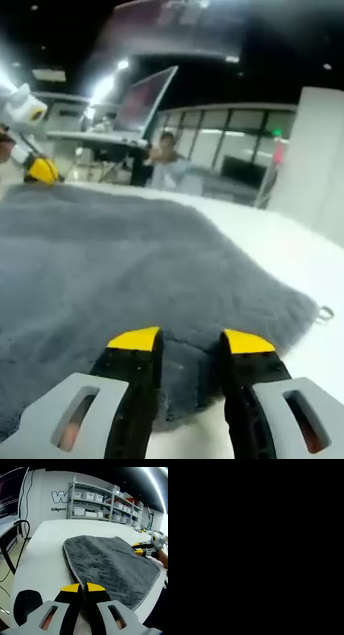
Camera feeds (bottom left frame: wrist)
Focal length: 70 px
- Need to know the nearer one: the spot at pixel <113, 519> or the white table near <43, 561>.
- That's the white table near <43, 561>.
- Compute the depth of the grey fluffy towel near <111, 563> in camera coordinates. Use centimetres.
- Its depth is about 20.0 cm.
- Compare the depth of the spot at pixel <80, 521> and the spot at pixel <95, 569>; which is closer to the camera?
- The spot at pixel <95, 569> is nearer the lens.
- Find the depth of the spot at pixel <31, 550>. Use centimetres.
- Close to 24.7 cm.
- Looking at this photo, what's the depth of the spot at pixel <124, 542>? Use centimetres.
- I'd estimate 38.3 cm.
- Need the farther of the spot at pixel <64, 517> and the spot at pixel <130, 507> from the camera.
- The spot at pixel <130, 507> is the more distant one.
